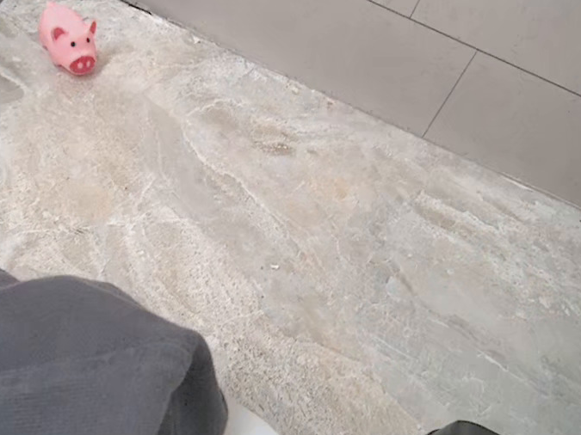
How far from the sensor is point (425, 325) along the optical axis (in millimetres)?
368

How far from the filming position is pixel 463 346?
0.368 metres

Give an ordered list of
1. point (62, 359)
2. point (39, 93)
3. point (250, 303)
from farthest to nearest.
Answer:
point (39, 93)
point (250, 303)
point (62, 359)

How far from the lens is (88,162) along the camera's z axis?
14.16 inches

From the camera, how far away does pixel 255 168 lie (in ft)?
1.316

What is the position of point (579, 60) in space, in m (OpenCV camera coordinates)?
(0.225, -0.114, 0.485)

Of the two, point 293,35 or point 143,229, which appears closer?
point 143,229

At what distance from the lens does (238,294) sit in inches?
13.29

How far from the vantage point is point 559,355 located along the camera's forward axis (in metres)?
0.392

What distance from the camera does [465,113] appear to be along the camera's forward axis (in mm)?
534

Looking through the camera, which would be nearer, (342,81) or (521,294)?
(521,294)

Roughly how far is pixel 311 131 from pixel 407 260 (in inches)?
4.60

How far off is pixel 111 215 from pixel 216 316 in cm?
8.8

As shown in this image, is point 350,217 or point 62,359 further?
point 350,217

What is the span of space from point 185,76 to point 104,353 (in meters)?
0.325

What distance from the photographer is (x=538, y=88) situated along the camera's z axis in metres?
0.506

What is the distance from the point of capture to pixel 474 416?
340 mm

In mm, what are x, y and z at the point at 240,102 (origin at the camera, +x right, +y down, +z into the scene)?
(-40, -79, 436)

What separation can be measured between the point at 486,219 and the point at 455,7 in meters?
0.162

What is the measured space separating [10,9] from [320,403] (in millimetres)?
347

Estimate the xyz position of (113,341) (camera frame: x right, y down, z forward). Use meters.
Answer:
(-0.045, 0.030, 0.142)

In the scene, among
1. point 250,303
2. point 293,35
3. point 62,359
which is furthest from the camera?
point 293,35

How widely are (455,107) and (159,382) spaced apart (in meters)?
0.452
